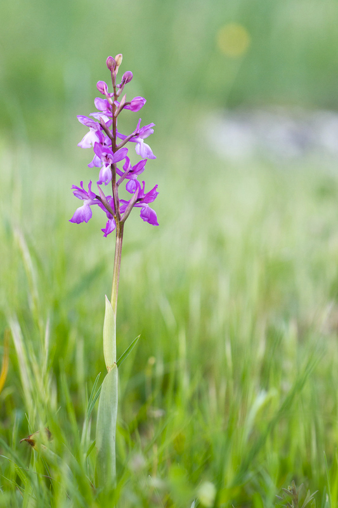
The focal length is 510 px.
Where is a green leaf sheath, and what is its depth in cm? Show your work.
Pixel: (106, 431)
Endpoints: (104, 487), (115, 364)
Size in the image = √((115 - 104)² + (487 - 364)²) = 123 px
Real size ≈ 5.9 cm
Distance from the camera = focal length × real size / size in the image = 510 × 5.9 / 123 = 24.5 cm
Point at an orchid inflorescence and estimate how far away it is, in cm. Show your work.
Pixel: (115, 155)
Endpoints: (113, 230), (115, 56)
Size in the image = √((115 - 113)² + (230 - 56)²) = 174 px
Real size ≈ 8.7 cm
Distance from the camera = focal length × real size / size in the image = 510 × 8.7 / 174 = 25.5 cm
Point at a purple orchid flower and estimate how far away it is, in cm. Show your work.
Pixel: (144, 204)
Endpoints: (138, 181), (151, 225)
Size in the image = √((151 - 138)² + (225 - 181)²) = 46 px
Real size ≈ 2.3 cm
Distance from the camera = focal length × real size / size in the image = 510 × 2.3 / 46 = 25.5 cm
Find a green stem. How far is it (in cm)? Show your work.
Pixel: (117, 266)
Endpoints: (115, 314), (119, 221)
Size in the image = √((119 - 115)² + (314 - 221)²) = 93 px
Real size ≈ 4.5 cm
Distance from the camera = focal length × real size / size in the image = 510 × 4.5 / 93 = 24.7 cm
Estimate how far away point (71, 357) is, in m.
0.391
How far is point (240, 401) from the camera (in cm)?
32.8
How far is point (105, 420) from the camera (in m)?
0.241
